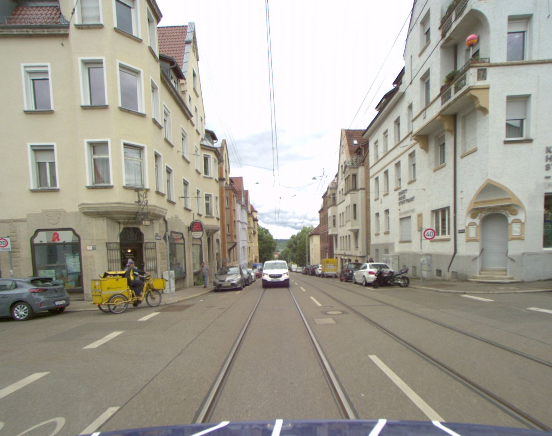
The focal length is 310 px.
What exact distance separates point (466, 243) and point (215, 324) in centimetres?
1272

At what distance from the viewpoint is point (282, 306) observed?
11.3 m

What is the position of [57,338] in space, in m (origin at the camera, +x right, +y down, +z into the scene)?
(-5.50, 3.02, 7.36)

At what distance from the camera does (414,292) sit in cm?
1424

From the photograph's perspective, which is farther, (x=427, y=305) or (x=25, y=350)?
(x=427, y=305)

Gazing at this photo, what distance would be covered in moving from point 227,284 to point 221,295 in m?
1.32

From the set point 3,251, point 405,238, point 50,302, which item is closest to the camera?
point 50,302

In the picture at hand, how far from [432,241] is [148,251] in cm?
1406

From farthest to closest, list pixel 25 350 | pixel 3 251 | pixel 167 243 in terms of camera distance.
pixel 167 243 → pixel 3 251 → pixel 25 350

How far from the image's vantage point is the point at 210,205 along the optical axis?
2632 cm

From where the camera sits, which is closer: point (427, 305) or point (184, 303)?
point (427, 305)

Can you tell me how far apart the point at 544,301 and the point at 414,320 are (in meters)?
5.13

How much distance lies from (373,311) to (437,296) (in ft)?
15.5

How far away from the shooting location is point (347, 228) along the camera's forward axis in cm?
3573

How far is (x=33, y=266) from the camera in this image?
13.2 m

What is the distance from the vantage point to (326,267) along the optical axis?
33.5 m

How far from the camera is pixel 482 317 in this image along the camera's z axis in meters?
8.02

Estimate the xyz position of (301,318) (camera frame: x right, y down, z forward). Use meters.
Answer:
(0.77, 2.98, 8.67)

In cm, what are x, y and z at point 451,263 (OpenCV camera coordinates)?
(916, 240, 1557)

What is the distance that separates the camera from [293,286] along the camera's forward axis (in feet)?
69.2

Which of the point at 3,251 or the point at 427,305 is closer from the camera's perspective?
the point at 427,305

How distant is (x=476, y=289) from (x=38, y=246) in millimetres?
19021

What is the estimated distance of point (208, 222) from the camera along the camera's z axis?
25.6 meters
